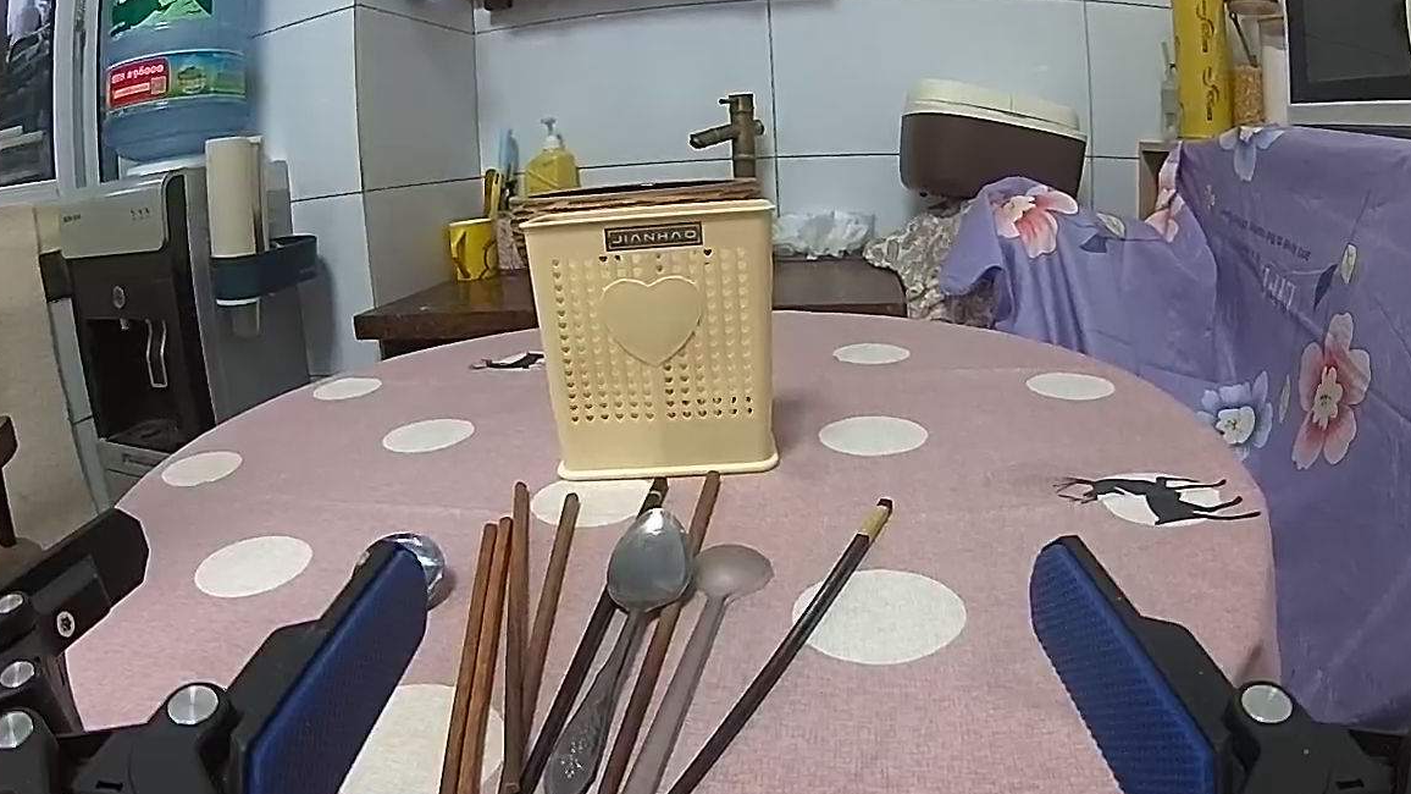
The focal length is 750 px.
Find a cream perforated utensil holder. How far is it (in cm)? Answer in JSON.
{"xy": [653, 299], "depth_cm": 41.6}
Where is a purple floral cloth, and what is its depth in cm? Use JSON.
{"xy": [1351, 288], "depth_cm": 56.8}
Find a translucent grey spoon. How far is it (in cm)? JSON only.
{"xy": [728, 569], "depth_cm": 32.7}
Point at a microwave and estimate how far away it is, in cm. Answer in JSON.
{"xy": [1345, 62], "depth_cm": 67.6}
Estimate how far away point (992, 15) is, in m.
1.236
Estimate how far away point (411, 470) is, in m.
0.465
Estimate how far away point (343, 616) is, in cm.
8.3
